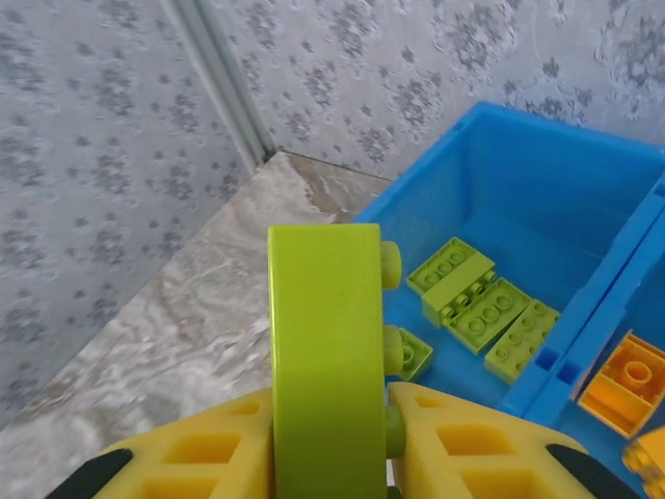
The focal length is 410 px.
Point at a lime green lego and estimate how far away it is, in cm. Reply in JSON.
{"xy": [515, 347], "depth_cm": 29.4}
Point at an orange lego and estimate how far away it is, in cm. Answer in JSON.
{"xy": [624, 394], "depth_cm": 23.7}
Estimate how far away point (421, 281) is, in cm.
35.8
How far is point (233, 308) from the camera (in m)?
0.41
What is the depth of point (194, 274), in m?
0.45
